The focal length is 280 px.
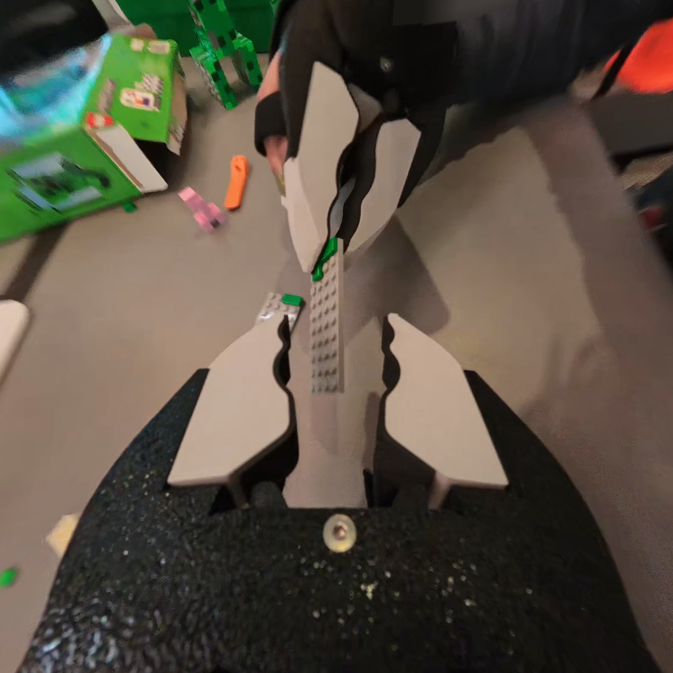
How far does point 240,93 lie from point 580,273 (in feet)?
1.552

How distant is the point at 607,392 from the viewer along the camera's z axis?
166 mm

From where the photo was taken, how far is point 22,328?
285 millimetres

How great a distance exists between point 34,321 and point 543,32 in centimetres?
53.4

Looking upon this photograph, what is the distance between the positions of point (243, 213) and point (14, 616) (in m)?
0.342

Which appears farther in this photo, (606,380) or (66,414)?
(66,414)

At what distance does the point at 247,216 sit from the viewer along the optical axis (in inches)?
11.42

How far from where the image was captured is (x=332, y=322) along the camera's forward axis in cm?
13.9

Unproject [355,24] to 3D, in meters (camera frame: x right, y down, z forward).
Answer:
(0.008, -0.137, 0.124)

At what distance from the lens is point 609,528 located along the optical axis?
141 mm

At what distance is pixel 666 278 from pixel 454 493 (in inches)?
9.50

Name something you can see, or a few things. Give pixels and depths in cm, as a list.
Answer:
- long grey studded plate (326,335): 14.6 cm
- orange brick separator (236,182): 30.6 cm
- green tile (293,301): 22.9 cm
- green box (73,145): 28.1 cm
- green block build (217,69): 34.7 cm

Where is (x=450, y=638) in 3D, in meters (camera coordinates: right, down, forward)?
(0.016, 0.042, 0.039)

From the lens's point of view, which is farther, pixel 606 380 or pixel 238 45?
pixel 238 45

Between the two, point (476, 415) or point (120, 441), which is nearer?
point (476, 415)

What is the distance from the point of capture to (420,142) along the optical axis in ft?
0.512

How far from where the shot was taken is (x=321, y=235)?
14.8 cm

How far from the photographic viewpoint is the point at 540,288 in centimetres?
20.0
